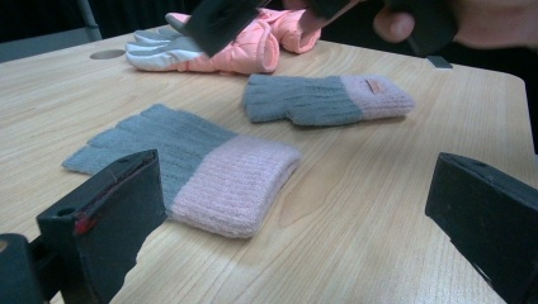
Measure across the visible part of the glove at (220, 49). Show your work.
Actual size ≈ 19.1 cm
Endpoints: (127, 58), (278, 45)
Apparent size = √((278 - 127)² + (58 - 45)²) = 152 px
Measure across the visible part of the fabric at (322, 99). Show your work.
Actual size ≈ 16.2 cm
Endpoints: (244, 99), (414, 101)
Apparent size = √((414 - 244)² + (101 - 99)²) = 170 px
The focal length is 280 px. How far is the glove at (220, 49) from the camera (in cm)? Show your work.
Depth = focal length · actual size / apparent size = 280 · 19.1 / 152 = 35.2 cm
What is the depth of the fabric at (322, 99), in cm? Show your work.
Depth = focal length · actual size / apparent size = 280 · 16.2 / 170 = 26.7 cm
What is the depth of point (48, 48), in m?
1.163
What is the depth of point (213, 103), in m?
0.285
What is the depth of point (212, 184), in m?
0.164
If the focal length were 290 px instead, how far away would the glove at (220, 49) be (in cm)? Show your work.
Depth = focal length · actual size / apparent size = 290 · 19.1 / 152 = 36.4 cm
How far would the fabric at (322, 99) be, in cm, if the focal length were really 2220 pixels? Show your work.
Depth = focal length · actual size / apparent size = 2220 · 16.2 / 170 = 211.6 cm
